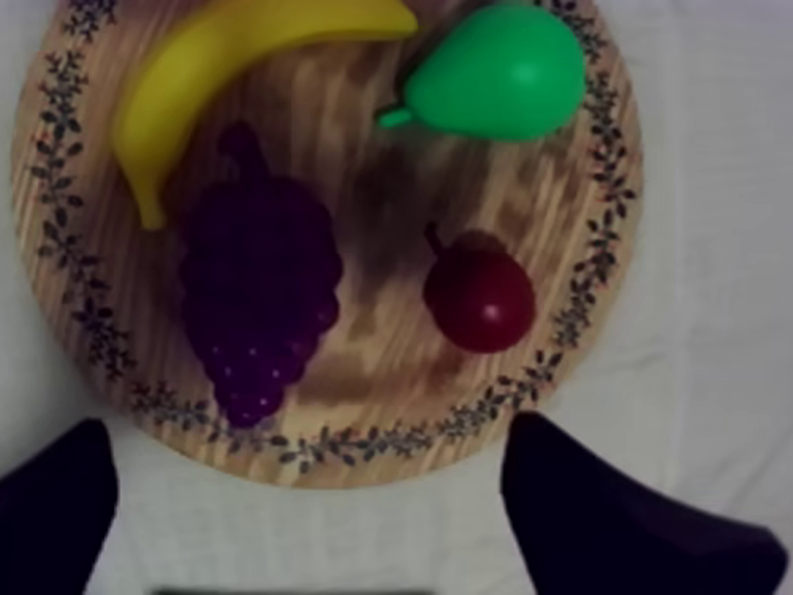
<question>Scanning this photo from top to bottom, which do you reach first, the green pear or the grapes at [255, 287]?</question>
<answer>the green pear</answer>
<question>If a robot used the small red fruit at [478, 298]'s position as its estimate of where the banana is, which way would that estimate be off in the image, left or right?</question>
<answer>right</answer>
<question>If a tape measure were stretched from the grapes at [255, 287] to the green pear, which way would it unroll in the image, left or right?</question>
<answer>right</answer>
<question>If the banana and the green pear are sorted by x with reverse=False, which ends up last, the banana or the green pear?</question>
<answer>the green pear</answer>
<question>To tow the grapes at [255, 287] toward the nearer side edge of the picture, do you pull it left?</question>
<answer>yes</answer>
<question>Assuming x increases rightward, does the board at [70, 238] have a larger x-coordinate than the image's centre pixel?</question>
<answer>no</answer>
